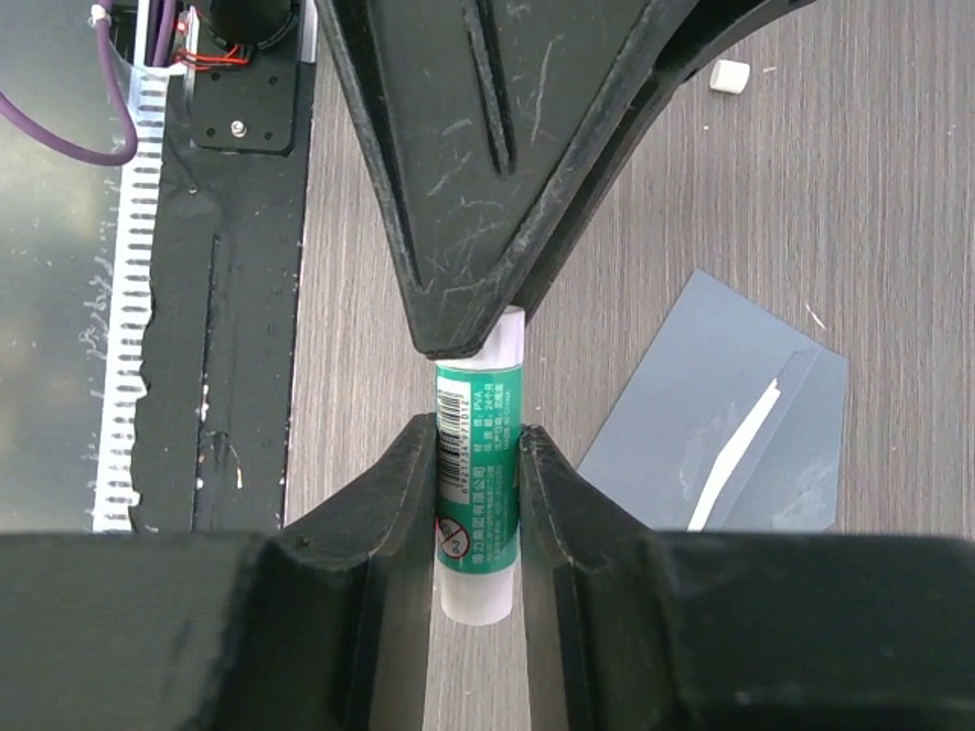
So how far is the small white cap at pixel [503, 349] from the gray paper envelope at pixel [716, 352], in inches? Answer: around 13.5 inches
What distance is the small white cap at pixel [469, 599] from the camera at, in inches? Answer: around 5.4 inches
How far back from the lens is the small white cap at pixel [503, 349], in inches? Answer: around 4.9 inches
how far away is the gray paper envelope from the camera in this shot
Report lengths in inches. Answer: around 16.8 inches
